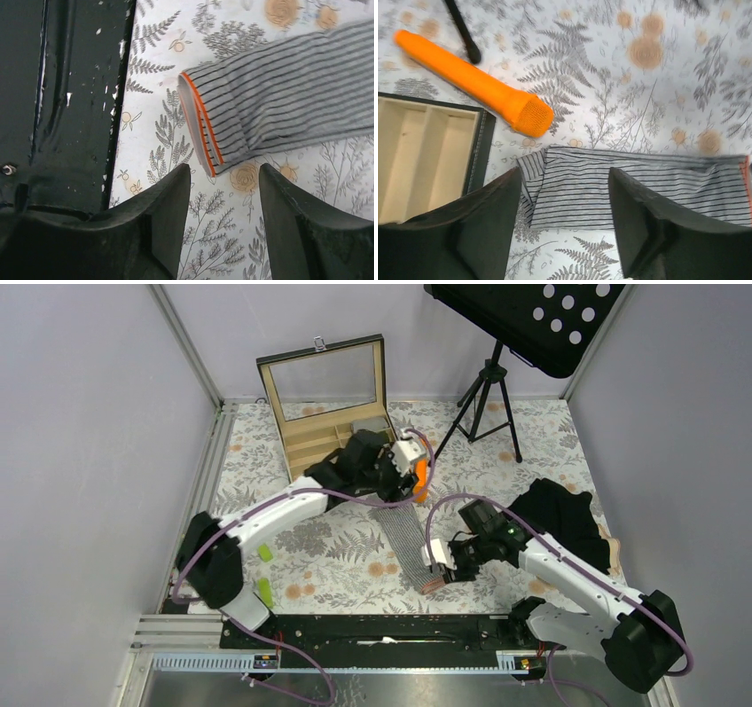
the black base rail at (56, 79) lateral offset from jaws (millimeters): left 136
